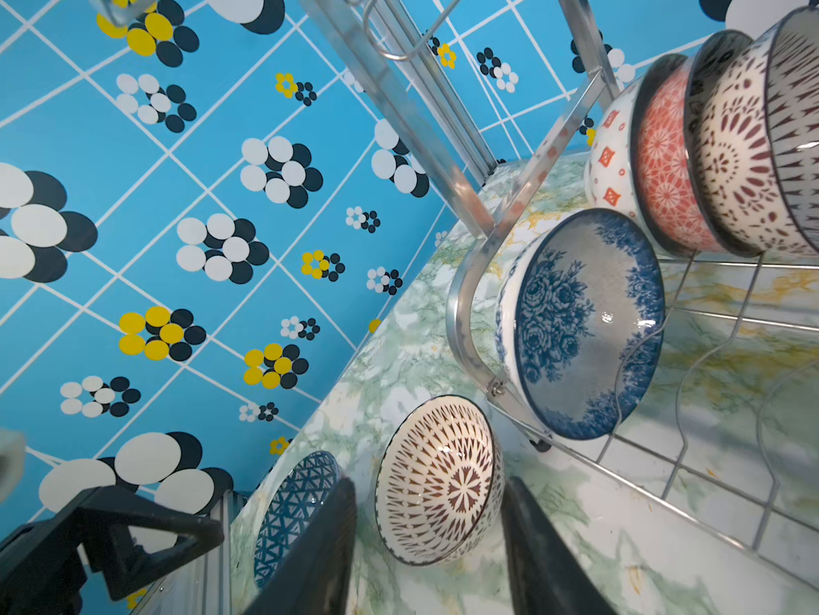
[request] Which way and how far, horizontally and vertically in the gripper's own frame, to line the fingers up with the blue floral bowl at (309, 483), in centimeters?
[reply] Left: 12.5 cm, down: 25.6 cm
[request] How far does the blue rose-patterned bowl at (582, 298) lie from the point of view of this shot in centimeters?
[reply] 23.4 cm
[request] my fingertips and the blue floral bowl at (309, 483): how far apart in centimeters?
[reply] 34.6 cm
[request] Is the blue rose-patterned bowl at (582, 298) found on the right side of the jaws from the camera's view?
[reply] Yes
